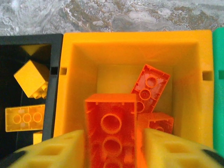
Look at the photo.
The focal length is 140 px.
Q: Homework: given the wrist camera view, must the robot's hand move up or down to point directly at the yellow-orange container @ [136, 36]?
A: Up.
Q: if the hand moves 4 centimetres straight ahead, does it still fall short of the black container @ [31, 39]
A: Yes.
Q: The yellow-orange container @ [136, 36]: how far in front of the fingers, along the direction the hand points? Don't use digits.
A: Five centimetres.
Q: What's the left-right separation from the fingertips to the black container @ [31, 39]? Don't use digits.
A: Left eight centimetres.
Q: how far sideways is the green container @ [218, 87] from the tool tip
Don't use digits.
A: Right seven centimetres.
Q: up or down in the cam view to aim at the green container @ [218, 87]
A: Up.
